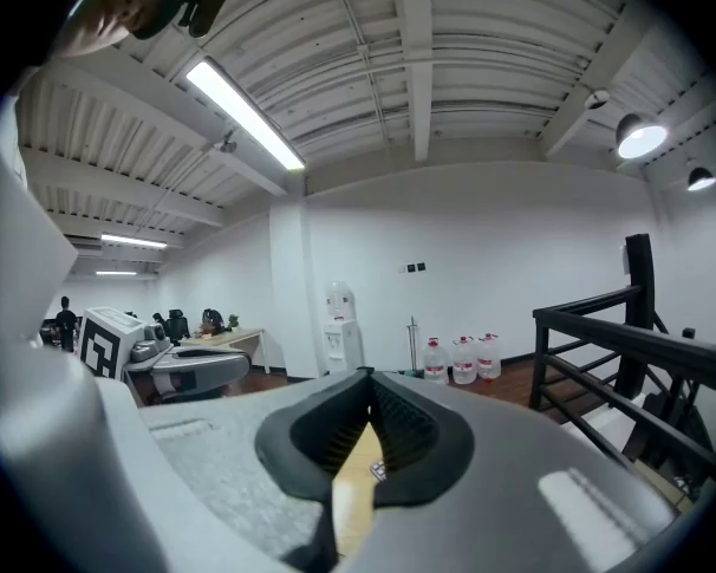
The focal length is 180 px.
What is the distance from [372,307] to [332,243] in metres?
0.936

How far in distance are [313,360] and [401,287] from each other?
1405 millimetres

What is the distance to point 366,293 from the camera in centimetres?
211.2

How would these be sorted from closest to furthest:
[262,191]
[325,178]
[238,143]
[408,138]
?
[238,143] < [408,138] < [325,178] < [262,191]

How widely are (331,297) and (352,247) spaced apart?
0.660 metres

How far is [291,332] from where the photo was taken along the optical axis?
219.1 centimetres

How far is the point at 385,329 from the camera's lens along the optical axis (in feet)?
6.750

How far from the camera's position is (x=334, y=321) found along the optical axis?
1.952 metres

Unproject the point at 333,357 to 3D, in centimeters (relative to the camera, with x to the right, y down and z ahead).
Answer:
(-27.9, 80.3, 194.0)

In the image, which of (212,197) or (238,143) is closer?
(238,143)

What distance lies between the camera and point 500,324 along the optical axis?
1.680 meters

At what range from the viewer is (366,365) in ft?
6.942

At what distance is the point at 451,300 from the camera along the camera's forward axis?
1849mm

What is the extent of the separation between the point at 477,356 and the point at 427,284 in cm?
99.4

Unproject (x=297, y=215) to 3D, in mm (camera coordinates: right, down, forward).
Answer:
(-787, -908, 2153)

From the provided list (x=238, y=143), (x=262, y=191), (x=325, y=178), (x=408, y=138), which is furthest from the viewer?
(x=262, y=191)

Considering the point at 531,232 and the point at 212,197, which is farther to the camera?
the point at 212,197

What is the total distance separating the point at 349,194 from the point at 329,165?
54.0 cm

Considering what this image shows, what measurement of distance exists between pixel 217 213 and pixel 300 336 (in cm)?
260.3

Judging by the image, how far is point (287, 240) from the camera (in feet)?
7.182

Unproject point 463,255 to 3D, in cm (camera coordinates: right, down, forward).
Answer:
(118.8, -34.8, 180.2)

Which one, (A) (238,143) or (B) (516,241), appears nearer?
(A) (238,143)

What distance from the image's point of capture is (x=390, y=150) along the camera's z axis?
1905 millimetres
